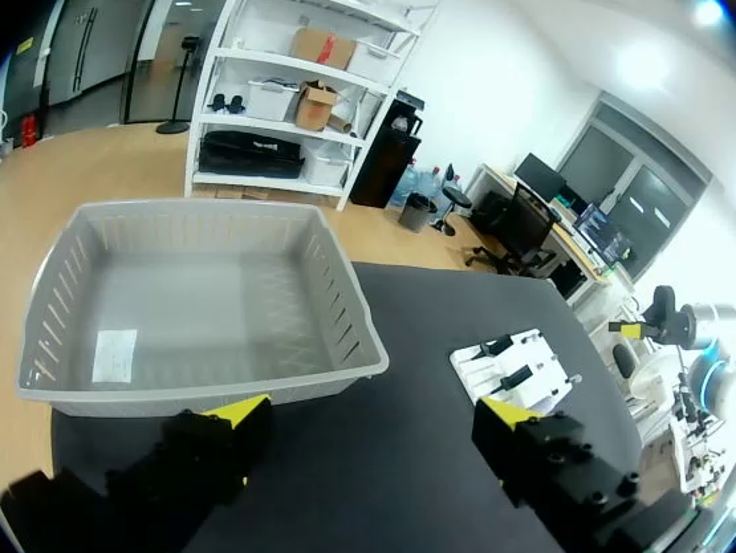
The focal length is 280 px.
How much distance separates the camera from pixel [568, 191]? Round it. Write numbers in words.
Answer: two hundred sixty-three centimetres
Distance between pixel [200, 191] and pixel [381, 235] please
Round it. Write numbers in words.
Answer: one hundred thirty-five centimetres
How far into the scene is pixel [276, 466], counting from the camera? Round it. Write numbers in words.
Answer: nineteen centimetres
